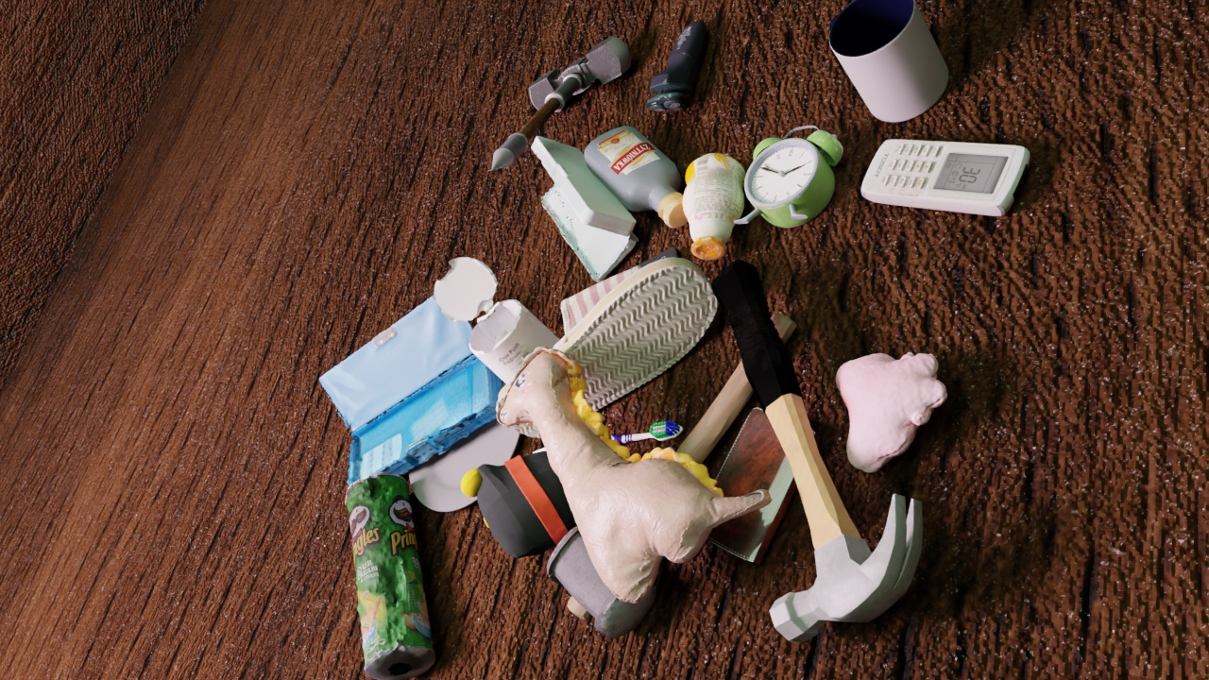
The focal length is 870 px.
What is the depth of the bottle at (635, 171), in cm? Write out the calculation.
Edge pixels: (597, 136), (685, 224)
Actual span parallel to the image plane ≈ 14.0 cm
Apparent span = √((685 - 597)² + (224 - 136)²) = 124 px
Depth = focal length × actual span / apparent span = 870 × 14.0 / 124 = 98.2 cm
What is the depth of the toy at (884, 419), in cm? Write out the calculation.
Edge pixels: (875, 353), (875, 472)
Actual span parallel to the image plane ≈ 9.4 cm
Apparent span = 472 - 353 = 119 px
Depth = focal length × actual span / apparent span = 870 × 9.4 / 119 = 68.7 cm
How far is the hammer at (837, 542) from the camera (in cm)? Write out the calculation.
Edge pixels: (744, 260), (809, 639)
Actual span parallel to the image plane ≈ 31.1 cm
Apparent span = √((809 - 744)² + (639 - 260)²) = 385 px
Depth = focal length × actual span / apparent span = 870 × 31.1 / 385 = 70.3 cm
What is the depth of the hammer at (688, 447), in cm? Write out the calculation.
Edge pixels: (791, 317), (573, 615)
Actual span parallel to the image plane ≈ 33.4 cm
Apparent span = √((791 - 573)² + (615 - 317)²) = 369 px
Depth = focal length × actual span / apparent span = 870 × 33.4 / 369 = 78.7 cm
